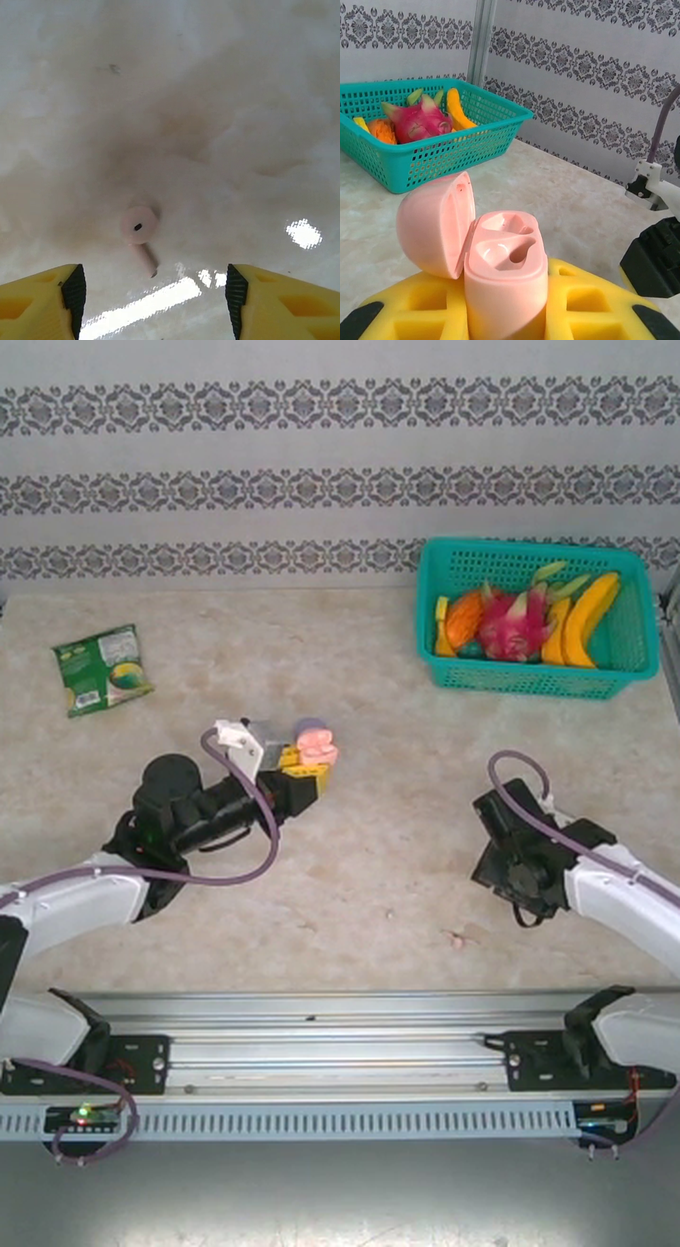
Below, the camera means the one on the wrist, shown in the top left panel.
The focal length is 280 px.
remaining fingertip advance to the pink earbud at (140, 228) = 3.4 centimetres
